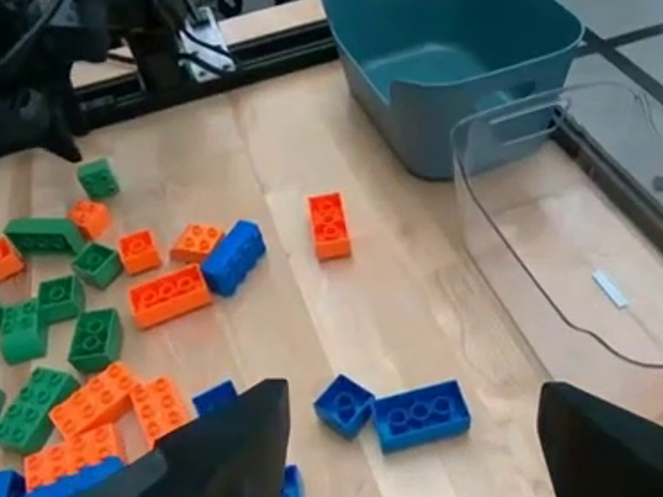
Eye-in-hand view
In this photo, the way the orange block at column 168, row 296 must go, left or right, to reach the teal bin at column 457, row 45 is right.
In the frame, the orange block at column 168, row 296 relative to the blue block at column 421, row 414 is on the left.
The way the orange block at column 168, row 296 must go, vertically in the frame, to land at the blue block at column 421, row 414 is down.
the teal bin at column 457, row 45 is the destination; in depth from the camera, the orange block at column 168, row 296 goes farther
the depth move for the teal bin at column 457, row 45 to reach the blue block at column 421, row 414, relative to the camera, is closer
